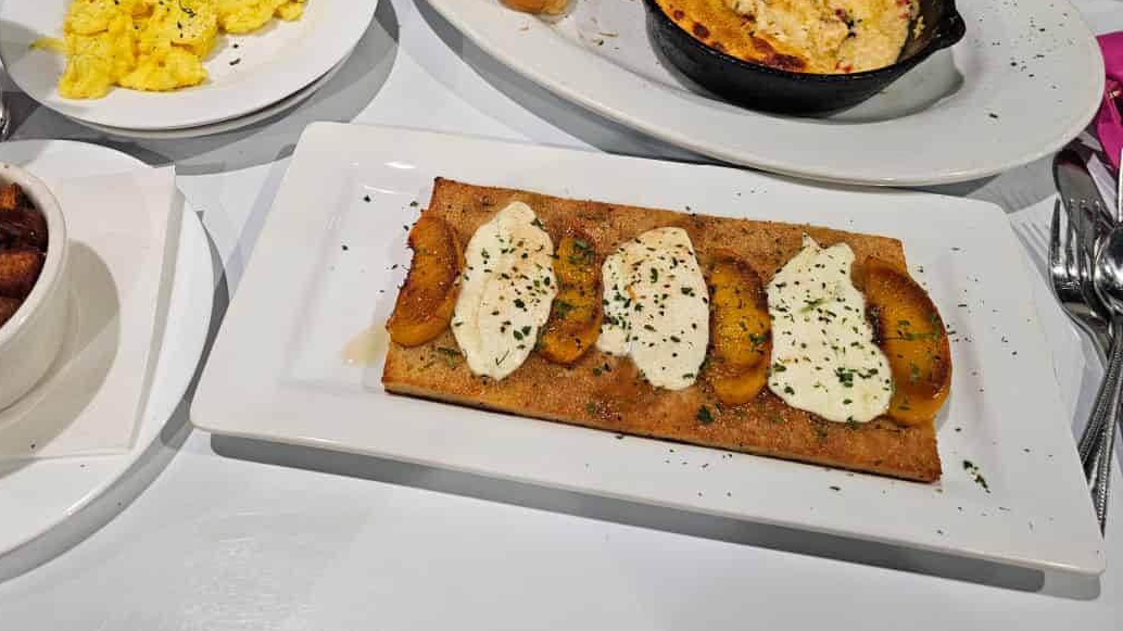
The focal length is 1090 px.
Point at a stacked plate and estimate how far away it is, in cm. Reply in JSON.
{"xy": [232, 58], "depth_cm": 53.7}
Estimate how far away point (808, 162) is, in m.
0.486
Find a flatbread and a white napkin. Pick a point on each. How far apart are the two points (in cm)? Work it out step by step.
Flatbread: pixel (623, 386), depth ≈ 41.7 cm
White napkin: pixel (91, 337), depth ≈ 42.1 cm
Offset in the image plane ≈ 20.6 cm
Depth offset = 42.1 - 41.7 = 0.4 cm
Total distance = √(offset in the image plane² + depth offset²) = √(20.6² + 0.4²) = 20.6 cm
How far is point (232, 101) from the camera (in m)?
0.495
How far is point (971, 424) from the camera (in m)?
0.413
